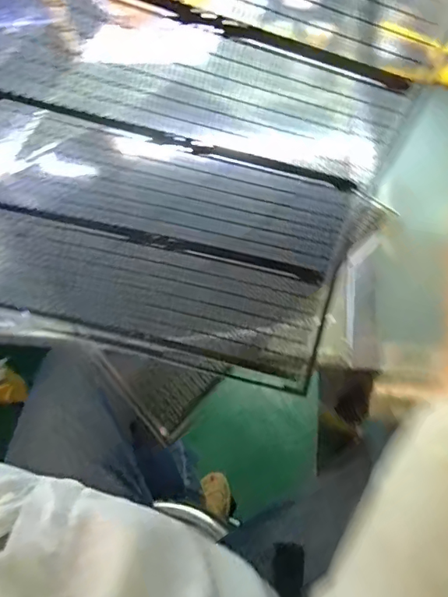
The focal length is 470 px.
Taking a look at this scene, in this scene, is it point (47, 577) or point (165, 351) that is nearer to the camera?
point (47, 577)

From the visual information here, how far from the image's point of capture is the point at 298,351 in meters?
0.489

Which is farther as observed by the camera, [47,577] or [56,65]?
[56,65]

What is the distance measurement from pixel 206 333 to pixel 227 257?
3.23 inches

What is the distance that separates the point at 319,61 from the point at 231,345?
29.0cm

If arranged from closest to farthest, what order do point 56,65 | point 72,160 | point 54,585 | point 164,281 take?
1. point 54,585
2. point 56,65
3. point 72,160
4. point 164,281

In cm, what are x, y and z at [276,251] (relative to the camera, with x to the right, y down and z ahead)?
(5.3, -4.7, 46.4)

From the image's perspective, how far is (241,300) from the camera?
48.8 centimetres

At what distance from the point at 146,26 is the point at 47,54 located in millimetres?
76

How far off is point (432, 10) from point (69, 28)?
26.9 centimetres

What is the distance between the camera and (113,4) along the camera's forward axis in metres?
0.312

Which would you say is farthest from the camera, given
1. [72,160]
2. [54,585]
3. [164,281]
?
[164,281]

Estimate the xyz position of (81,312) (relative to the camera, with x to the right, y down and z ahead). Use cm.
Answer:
(-13.3, 0.8, 49.4)

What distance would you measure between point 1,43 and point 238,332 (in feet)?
1.053

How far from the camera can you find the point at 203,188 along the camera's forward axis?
42.1cm

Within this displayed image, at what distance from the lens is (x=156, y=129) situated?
1.244 feet

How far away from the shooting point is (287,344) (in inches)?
19.32

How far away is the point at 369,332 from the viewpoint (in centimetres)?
49.0

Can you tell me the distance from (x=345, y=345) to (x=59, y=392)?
421 millimetres

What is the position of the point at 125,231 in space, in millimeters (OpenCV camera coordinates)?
(-89, -64, 452)

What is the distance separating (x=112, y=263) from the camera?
0.469 meters

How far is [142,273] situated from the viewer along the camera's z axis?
47.4cm

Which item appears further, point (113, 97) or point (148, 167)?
point (148, 167)
